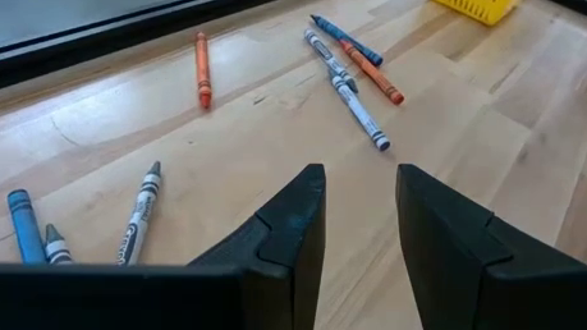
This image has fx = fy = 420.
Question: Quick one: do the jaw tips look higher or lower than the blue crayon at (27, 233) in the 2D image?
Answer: Higher

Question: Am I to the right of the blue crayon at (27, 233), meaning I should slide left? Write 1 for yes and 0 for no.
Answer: 1

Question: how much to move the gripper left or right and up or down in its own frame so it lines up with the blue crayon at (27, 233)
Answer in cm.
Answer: Left by 14.6 cm; down by 5.9 cm

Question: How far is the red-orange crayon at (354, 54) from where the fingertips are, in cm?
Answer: About 27.0 cm

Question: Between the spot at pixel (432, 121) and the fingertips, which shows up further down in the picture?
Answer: The fingertips

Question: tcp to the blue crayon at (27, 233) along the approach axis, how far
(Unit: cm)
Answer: About 5.8 cm

